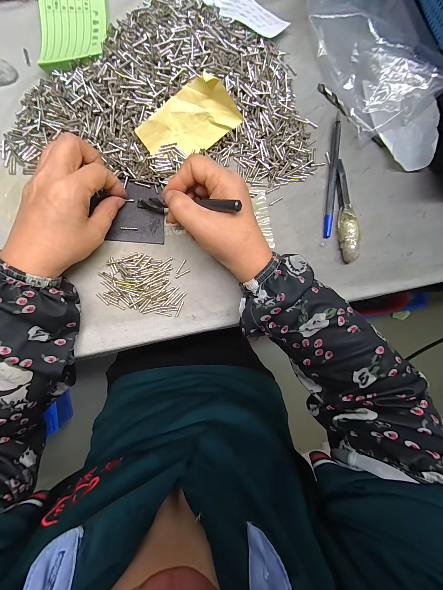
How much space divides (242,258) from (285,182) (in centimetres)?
12.5

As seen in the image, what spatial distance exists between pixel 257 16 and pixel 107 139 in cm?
21.5

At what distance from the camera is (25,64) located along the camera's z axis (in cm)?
25.8

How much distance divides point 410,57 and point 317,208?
6.52 inches

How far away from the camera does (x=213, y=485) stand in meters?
0.197

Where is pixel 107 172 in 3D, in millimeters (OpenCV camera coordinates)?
(-103, -111, 221)

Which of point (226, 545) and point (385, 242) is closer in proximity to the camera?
point (226, 545)

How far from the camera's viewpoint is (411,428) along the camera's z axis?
0.624 feet

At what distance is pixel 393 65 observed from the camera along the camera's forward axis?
0.253m

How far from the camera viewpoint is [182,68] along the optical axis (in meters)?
0.243

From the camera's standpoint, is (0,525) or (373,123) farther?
(373,123)

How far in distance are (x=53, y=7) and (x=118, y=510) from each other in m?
0.466

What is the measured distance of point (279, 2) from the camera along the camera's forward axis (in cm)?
27.9

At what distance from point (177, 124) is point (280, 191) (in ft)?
0.416

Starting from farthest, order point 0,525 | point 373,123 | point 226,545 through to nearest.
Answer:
point 373,123 > point 0,525 > point 226,545

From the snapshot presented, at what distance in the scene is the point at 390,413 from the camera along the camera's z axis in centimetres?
20.2

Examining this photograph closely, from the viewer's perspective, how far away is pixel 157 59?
0.239 metres

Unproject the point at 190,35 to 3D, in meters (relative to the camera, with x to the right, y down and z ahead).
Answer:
(-0.030, -0.257, 0.241)

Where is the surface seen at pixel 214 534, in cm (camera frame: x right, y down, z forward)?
(-0.5, 16.4, 16.7)

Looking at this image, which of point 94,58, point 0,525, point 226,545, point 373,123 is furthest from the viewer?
point 373,123

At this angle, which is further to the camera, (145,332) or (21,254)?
(145,332)

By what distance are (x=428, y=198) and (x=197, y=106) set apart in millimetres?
276

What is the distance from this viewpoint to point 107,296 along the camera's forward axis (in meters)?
0.255
